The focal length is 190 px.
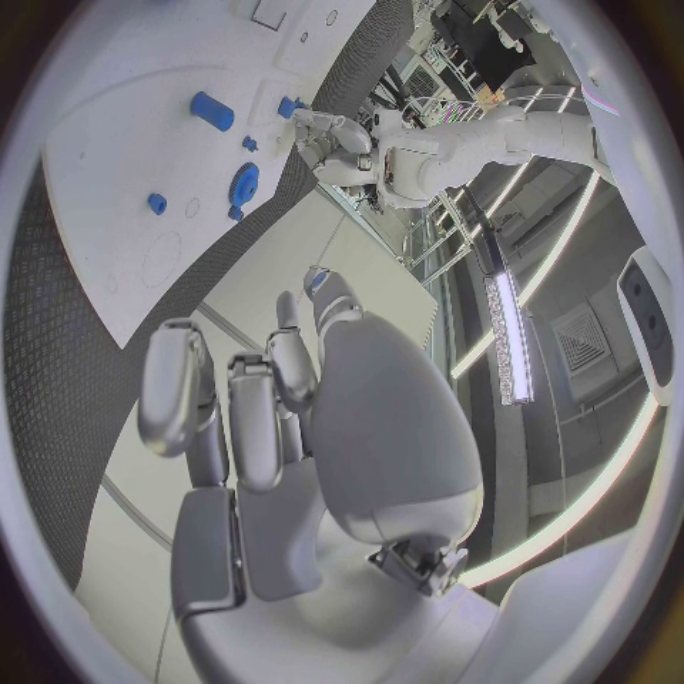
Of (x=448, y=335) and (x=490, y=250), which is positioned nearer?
(x=490, y=250)

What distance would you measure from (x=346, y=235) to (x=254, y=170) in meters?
1.083

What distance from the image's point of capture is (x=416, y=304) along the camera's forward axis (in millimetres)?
1403

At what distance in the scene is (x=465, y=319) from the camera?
212.3cm

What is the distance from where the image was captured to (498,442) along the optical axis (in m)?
1.388

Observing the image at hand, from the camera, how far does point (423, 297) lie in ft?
4.685

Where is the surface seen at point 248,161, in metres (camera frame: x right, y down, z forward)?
(-0.130, -0.217, 0.224)

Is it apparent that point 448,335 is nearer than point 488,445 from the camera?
No

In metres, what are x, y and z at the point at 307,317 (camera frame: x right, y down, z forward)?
(-0.153, -0.105, 1.043)

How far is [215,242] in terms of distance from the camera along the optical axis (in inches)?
11.65

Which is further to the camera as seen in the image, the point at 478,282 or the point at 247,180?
the point at 478,282

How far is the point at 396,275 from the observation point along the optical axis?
134.5cm

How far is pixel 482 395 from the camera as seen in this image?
5.646 ft

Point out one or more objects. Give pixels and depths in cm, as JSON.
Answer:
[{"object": "blue gear", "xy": [245, 183], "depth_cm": 23.8}]

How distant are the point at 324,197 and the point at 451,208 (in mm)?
869

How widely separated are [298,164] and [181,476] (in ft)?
3.714

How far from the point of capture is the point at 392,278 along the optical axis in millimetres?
1333

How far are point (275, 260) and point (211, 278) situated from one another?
725mm
